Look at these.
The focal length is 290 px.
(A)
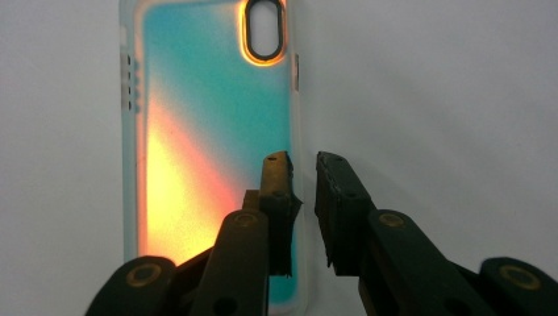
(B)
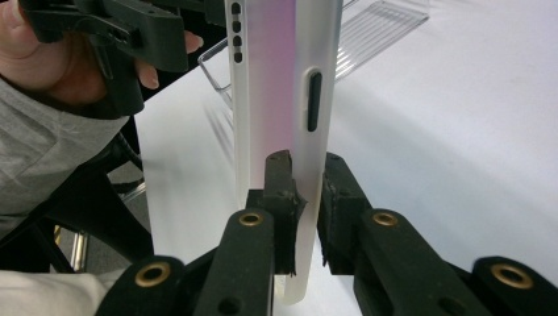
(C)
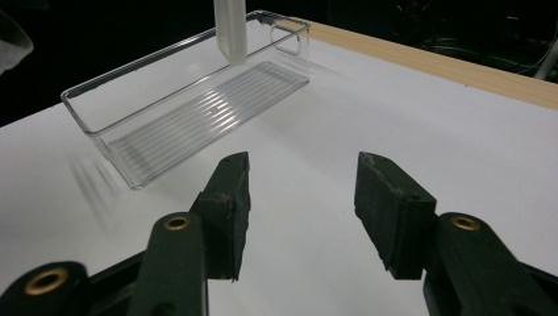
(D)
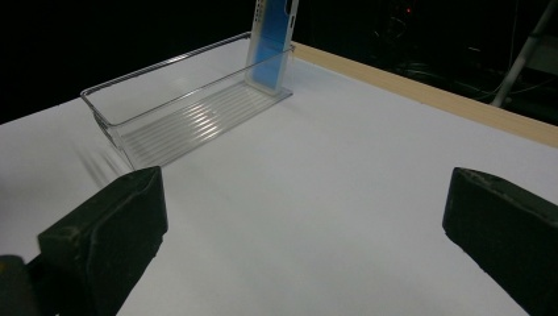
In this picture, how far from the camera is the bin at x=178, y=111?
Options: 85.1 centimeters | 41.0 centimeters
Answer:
41.0 centimeters
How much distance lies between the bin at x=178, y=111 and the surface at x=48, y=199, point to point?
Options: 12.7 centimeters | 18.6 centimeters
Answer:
18.6 centimeters
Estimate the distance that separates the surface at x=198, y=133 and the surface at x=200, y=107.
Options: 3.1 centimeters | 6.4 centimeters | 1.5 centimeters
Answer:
6.4 centimeters
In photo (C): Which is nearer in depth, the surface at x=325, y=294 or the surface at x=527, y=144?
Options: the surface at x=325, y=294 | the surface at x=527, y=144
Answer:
the surface at x=325, y=294
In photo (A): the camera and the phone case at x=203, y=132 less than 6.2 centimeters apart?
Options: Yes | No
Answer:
No
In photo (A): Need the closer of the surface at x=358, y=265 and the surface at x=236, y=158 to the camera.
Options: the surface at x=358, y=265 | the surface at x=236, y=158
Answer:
the surface at x=358, y=265
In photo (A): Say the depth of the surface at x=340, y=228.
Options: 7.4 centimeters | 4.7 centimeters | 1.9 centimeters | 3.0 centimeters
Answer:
7.4 centimeters
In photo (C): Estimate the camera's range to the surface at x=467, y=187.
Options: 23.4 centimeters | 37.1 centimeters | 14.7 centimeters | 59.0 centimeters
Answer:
23.4 centimeters
